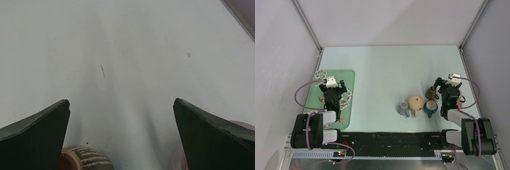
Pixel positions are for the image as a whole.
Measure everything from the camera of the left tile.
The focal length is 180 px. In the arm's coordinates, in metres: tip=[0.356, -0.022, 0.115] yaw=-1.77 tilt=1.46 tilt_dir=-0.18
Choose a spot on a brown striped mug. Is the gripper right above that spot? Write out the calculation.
Brown striped mug: pixel (90, 167)
Going straight down, the gripper lands at: (131, 136)
Offset right in the picture ≈ -0.030 m
Offset up in the picture ≈ -0.044 m
Picture right, in the arm's axes = (cos(yaw), sin(yaw)) = (cos(-1.77), sin(-1.77)) = (-0.198, -0.980)
Picture up, in the arm's axes = (-sin(yaw), cos(yaw)) = (0.980, -0.198)
Move = offset right × picture right + offset up × picture up = -0.030 × (-0.198, -0.980) + (-0.044) × (0.980, -0.198) = (-0.037, 0.038) m
New position = tip + move = (0.356, -0.022) + (-0.037, 0.038) = (0.319, 0.016) m
Length of the move = √((-0.037)² + 0.038²) = 0.053 m
Lined up (within 0.02 m)? 0.053 ≥ 0.02, so no
